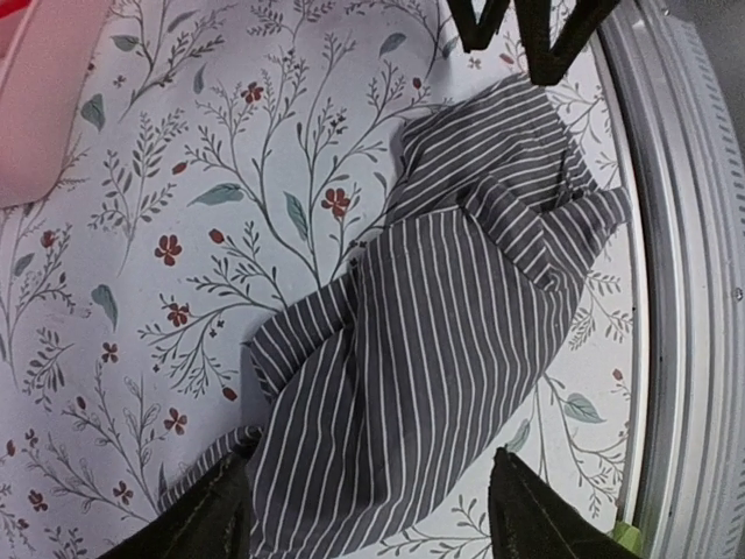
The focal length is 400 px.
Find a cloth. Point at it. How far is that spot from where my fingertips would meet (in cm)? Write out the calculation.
Where the fingertips would meet: pixel (370, 474), depth ~ 9.4 cm
Cloth: pixel (394, 372), depth ~ 15.5 cm
Forward = object depth - fingertip depth = 15.5 - 9.4 = 6.1 cm
Right of the fingertips ~ 1.0 cm
Down from the fingertips ~ -1.3 cm
Distance = sqrt(forward**2 + right**2 + down**2) = sqrt(6.1**2 + 1.0**2 + (-1.3)**2) = 6.3 cm
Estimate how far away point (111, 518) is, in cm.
17.1
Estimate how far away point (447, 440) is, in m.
0.150
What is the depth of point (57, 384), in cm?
18.1
